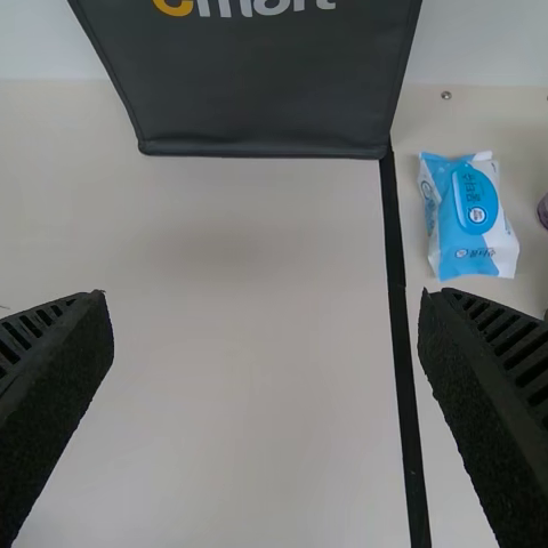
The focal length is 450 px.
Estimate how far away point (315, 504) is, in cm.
38.7
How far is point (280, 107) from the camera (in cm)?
47.6
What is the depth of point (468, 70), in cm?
57.6
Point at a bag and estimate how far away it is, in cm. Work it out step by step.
Location: (251, 91)
Endpoints: (111, 79), (402, 79)
Span in the image = 402 − 111 = 291 px
True span ≈ 29.1 cm
Depth = focal length × true span ÷ span in the image = 450 × 29.1 ÷ 291 = 45.0 cm
